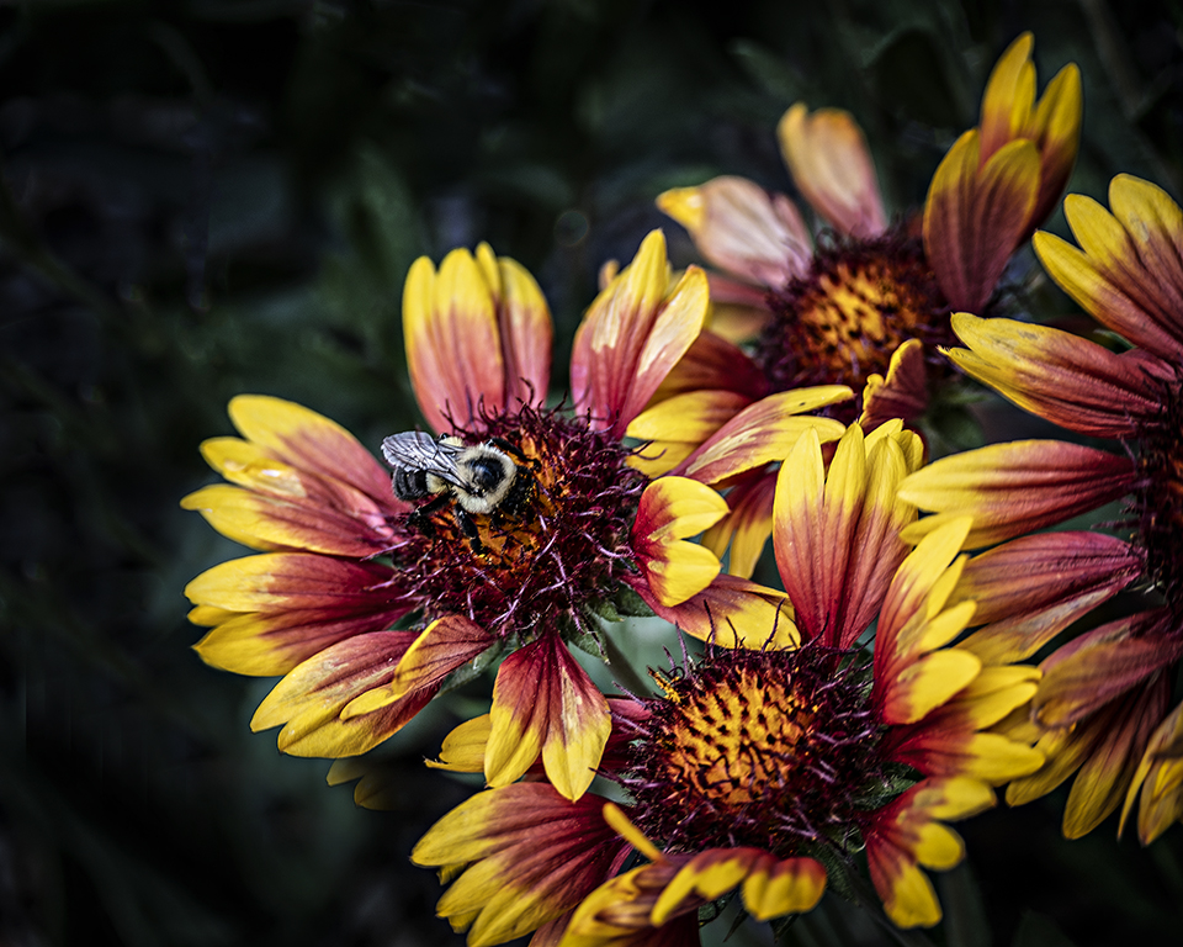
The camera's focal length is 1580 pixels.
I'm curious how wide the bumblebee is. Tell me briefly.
Looks like 0.9 cm.
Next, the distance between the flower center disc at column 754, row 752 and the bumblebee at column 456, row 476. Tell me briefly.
4.2 cm
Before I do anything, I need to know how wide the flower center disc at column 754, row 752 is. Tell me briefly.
Probably around 2.4 cm.
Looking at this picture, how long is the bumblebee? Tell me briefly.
About 1.6 cm, I think.
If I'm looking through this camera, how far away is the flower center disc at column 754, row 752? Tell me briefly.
Close to 15.0 cm.
